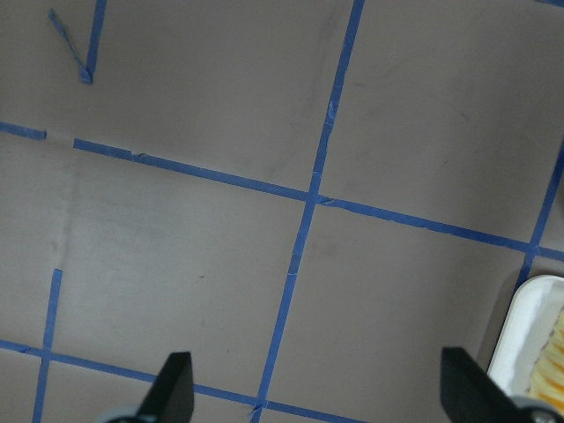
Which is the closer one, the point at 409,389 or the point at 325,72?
the point at 325,72

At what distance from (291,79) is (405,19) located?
0.124 meters

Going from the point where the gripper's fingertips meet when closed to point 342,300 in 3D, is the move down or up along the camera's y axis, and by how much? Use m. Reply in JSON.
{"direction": "down", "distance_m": 0.038}

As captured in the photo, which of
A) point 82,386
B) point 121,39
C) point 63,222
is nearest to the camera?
point 121,39

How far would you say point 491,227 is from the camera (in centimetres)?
42.6

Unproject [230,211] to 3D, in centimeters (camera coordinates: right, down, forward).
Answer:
(-5.6, -0.1, 42.7)

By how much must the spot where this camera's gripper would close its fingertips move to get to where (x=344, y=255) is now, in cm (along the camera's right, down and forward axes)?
(5.2, -1.2, 27.3)

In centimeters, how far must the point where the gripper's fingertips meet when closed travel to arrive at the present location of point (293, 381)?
32.4

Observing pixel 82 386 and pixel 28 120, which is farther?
pixel 82 386

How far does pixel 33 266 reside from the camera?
0.439 m

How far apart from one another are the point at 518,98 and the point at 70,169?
0.459 metres

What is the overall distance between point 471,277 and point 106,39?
0.445m

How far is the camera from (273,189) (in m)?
0.423

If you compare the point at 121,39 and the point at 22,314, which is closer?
the point at 121,39

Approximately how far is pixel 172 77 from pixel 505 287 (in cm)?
40.9

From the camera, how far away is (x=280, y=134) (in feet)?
1.361

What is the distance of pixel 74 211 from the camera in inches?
16.88

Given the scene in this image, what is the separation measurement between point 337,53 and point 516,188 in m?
0.228

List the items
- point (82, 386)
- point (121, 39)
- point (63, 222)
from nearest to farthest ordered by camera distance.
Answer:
1. point (121, 39)
2. point (63, 222)
3. point (82, 386)

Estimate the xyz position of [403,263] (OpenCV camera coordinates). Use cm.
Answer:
(12.6, 5.5, 43.4)

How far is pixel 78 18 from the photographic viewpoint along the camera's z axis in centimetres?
39.9

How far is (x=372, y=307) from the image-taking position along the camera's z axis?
44.2cm

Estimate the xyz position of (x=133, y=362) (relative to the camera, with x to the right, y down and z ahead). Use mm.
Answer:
(-167, 168, 455)

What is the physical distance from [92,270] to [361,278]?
289 mm

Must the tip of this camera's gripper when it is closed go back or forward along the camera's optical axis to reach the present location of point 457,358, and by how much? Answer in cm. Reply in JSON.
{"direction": "back", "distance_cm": 2.6}

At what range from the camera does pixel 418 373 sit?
1.485 feet

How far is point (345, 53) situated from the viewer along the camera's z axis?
401mm
